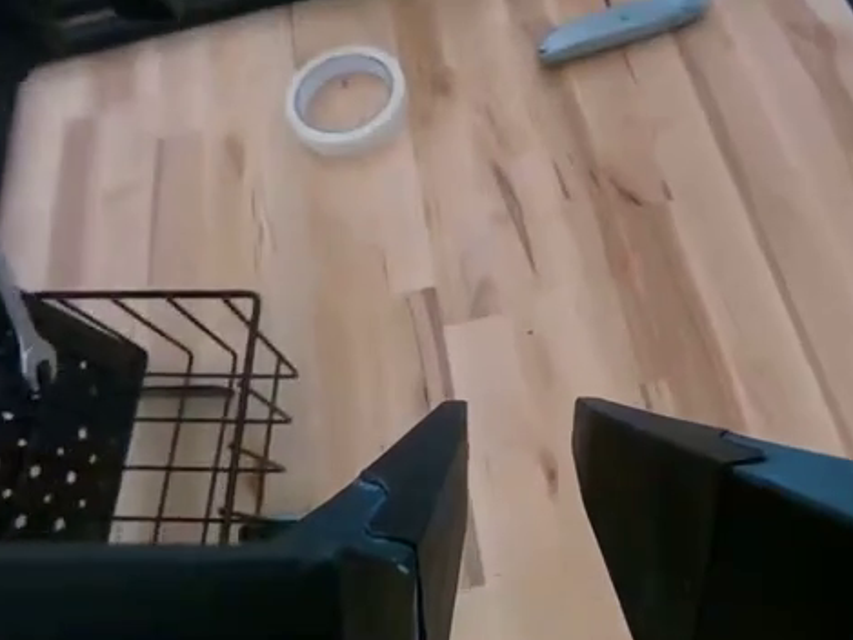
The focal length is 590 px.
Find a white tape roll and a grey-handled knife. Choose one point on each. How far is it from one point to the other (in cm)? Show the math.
White tape roll: pixel (348, 60), depth: about 49.5 cm
Grey-handled knife: pixel (593, 33), depth: about 46.8 cm
Offset across the image: about 20.2 cm
Depth offset = 49.5 - 46.8 = 2.7 cm
Distance = sqrt(offset across the image^2 + depth offset^2) = sqrt(20.2^2 + 2.7^2) = 20.4 cm
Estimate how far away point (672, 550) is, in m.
0.073
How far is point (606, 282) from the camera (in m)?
0.406
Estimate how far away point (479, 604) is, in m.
0.340
